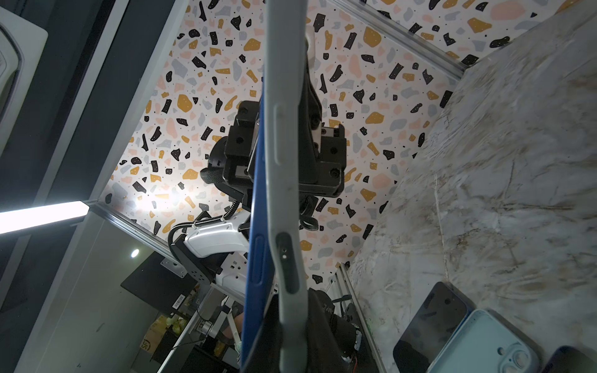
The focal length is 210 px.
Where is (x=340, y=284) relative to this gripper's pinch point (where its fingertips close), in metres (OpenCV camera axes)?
(0.153, 0.258, 0.592)

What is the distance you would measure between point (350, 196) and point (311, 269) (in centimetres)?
29.4

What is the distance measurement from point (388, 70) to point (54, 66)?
7.365ft

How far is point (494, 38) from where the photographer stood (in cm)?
55.4

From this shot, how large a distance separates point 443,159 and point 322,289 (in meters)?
0.572

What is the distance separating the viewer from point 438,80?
2.328ft

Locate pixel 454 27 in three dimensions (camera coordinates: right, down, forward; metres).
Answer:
(0.451, -0.413, 0.590)

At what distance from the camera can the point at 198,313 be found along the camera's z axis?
826 mm

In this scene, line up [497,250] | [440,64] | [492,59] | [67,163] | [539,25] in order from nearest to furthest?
[497,250], [539,25], [492,59], [440,64], [67,163]

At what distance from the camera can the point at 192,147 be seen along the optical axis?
800 millimetres

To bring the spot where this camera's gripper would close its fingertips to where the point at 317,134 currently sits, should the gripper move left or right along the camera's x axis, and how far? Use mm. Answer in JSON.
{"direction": "right", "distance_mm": 19}

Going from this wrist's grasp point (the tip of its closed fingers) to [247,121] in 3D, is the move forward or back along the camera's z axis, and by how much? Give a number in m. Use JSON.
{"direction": "forward", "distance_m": 0.081}

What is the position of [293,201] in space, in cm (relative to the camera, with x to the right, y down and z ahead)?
(0.0, 0.5, 7.0)

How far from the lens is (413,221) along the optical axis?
1.650 ft

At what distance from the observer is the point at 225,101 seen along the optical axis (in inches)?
30.82

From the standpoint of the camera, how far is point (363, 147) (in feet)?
2.452

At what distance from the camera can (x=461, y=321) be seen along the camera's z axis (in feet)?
0.907

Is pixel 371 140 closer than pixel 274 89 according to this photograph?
No

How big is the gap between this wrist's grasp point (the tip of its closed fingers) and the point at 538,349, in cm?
29.0

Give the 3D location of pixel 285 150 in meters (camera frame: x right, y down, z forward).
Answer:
(-0.003, -0.010, 0.066)

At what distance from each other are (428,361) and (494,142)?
1.227 ft

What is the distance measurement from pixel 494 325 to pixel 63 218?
1.034 metres

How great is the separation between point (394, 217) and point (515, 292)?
0.347m

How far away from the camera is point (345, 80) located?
73.8 centimetres

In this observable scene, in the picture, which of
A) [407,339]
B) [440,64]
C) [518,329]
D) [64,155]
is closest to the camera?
[518,329]

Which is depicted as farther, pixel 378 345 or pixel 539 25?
pixel 539 25

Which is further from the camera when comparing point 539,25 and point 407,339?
point 539,25
